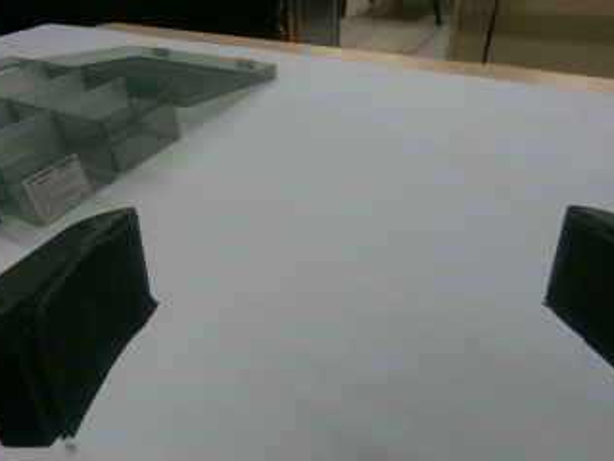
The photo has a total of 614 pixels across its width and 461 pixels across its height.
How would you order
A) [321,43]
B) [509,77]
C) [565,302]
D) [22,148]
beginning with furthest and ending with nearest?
1. [321,43]
2. [509,77]
3. [22,148]
4. [565,302]

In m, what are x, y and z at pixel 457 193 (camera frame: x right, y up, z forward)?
(0.092, 0.023, 0.252)

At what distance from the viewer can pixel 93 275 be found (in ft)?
0.240

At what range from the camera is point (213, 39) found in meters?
0.612

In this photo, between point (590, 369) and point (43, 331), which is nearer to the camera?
point (43, 331)

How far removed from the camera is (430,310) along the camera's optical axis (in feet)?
0.606

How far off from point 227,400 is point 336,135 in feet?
0.716

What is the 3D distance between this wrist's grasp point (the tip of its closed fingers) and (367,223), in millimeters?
125

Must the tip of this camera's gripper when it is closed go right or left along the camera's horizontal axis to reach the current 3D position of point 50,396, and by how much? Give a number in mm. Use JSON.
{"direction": "left", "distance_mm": 50}

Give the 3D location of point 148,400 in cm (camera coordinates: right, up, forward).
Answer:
(-6.0, -6.5, 16.0)

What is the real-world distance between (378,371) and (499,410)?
1.77 inches

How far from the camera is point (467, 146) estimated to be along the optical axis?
11.63 inches

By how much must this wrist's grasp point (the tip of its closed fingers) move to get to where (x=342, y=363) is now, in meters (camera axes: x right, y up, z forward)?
(0.003, -0.047, 0.055)

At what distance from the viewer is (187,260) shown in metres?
0.221

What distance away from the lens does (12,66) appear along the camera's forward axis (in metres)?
0.379

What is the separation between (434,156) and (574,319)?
0.717 feet

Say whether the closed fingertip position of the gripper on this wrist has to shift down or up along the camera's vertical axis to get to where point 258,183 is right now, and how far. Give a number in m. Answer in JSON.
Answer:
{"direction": "up", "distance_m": 0.037}

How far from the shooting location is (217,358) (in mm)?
173

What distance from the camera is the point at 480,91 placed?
1.215ft

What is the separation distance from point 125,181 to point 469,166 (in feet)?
0.757

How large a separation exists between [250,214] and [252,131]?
0.360 feet

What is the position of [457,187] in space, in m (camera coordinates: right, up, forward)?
(0.094, 0.027, 0.257)

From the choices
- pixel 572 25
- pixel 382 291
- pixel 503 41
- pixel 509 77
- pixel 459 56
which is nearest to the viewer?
pixel 382 291

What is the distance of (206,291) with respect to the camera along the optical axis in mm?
203

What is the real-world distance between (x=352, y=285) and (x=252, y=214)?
81mm

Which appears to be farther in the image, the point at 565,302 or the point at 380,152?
the point at 380,152

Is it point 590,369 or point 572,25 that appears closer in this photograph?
point 590,369
